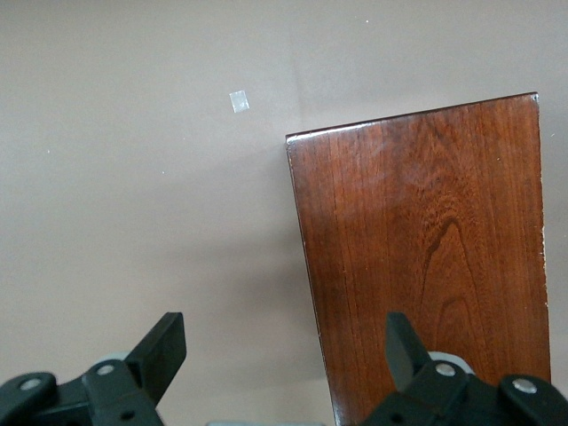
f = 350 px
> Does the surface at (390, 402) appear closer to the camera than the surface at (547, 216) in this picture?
yes
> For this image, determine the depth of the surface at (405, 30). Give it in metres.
About 0.523 meters from the camera.
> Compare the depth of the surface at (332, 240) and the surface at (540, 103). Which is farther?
The surface at (540, 103) is more distant.
